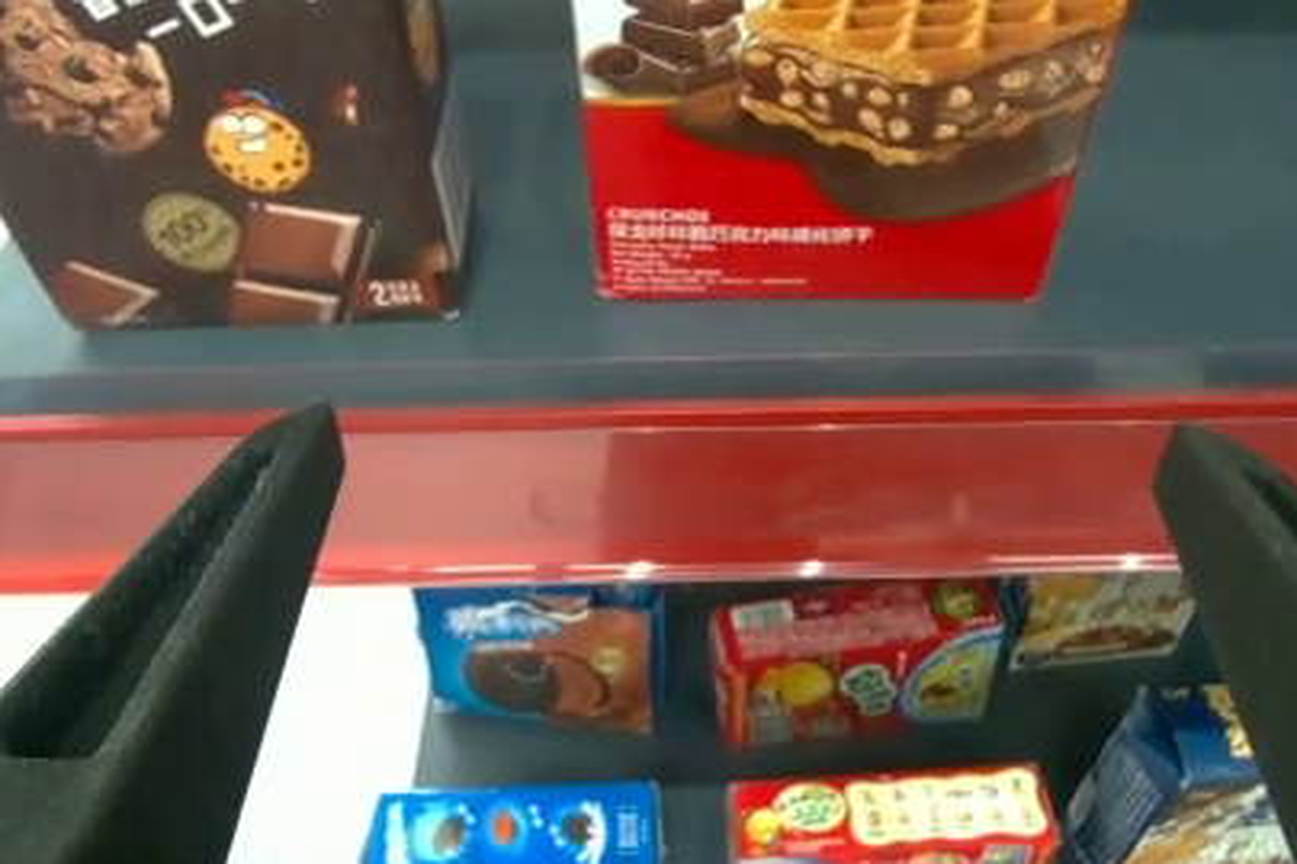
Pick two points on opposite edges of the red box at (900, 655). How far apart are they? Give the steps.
True span ≈ 14.4 cm
Edge pixels: (716, 672), (1000, 646)
Apparent span = sqrt((1000 - 716)^2 + (672 - 646)^2) = 285 px
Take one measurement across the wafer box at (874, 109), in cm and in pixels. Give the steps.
True span ≈ 8.9 cm
Edge pixels: (585, 109), (1093, 109)
Apparent span = 1093 - 585 = 508 px
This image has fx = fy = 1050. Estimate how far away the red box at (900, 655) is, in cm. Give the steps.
Depth = focal length * true span / apparent span = 1050 * 14.4 / 285 = 53.1 cm
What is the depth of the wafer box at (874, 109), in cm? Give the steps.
Depth = focal length * true span / apparent span = 1050 * 8.9 / 508 = 18.4 cm
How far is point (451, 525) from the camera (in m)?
0.215
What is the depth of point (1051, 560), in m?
0.217
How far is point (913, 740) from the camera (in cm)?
55.4
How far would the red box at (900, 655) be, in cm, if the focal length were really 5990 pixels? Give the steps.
Depth = focal length * true span / apparent span = 5990 * 14.4 / 285 = 302.7 cm
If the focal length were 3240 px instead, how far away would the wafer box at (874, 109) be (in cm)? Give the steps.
Depth = focal length * true span / apparent span = 3240 * 8.9 / 508 = 56.8 cm
